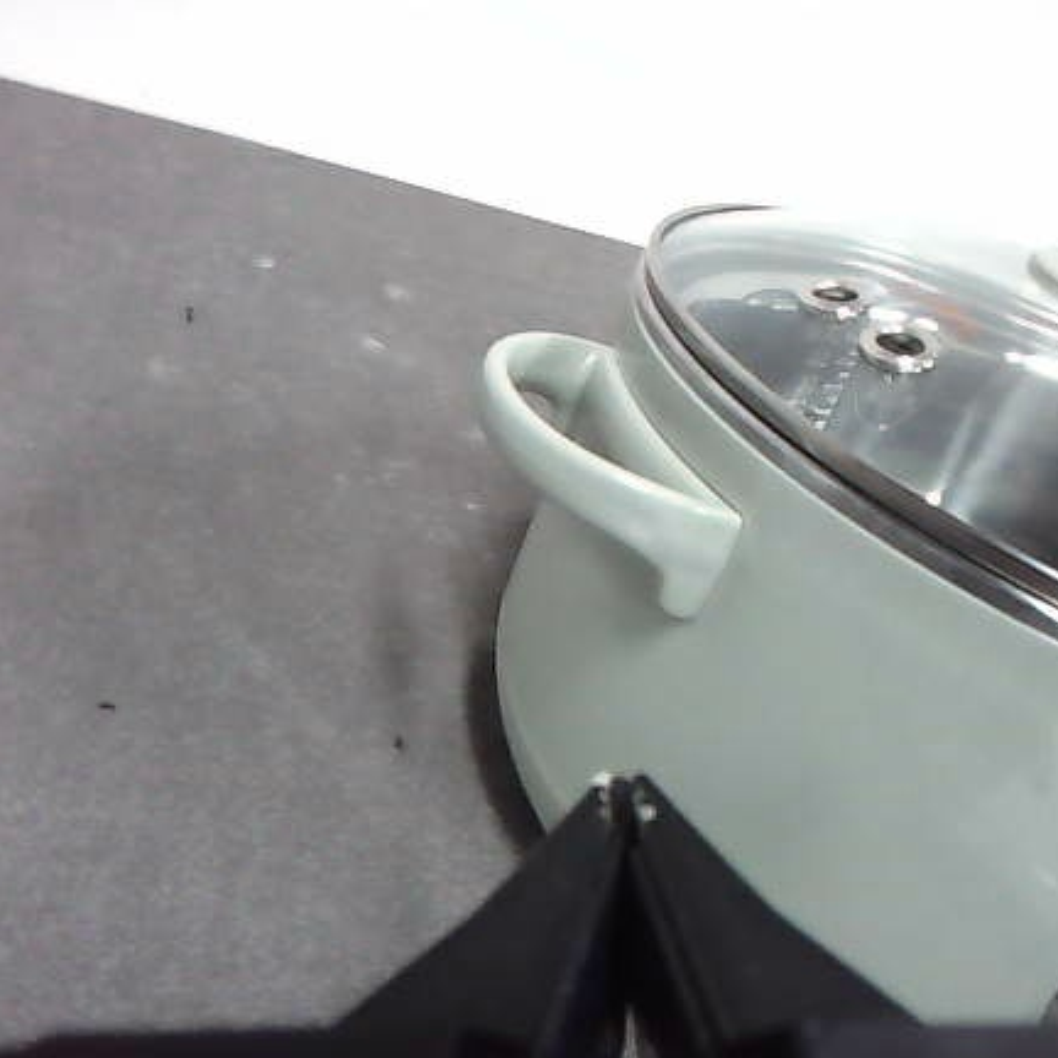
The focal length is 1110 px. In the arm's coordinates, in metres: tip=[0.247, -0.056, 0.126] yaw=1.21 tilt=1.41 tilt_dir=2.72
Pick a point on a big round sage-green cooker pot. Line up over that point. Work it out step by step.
Big round sage-green cooker pot: at (851, 735)
Going straight down, the gripper lands: below the image
Gap right in the image ≈ 0.048 m
Gap up in the image ≈ 0.054 m
Image right, in the arm's axes = (cos(yaw), sin(yaw)) = (cos(1.21), sin(1.21)) = (0.353, 0.936)
Image up, in the arm's axes = (-sin(yaw), cos(yaw)) = (-0.936, 0.353)
Move = gap right × image right + gap up × image up = 0.048 × (0.353, 0.936) + 0.054 × (-0.936, 0.353) = (-0.034, 0.064) m
New position = tip + move = (0.247, -0.056) + (-0.034, 0.064) = (0.213, 0.008) m
Distance to move = √((-0.034)² + 0.064²) = 0.072 m
Already lined up (within 0.02 m)? 0.072 ≥ 0.02, so no
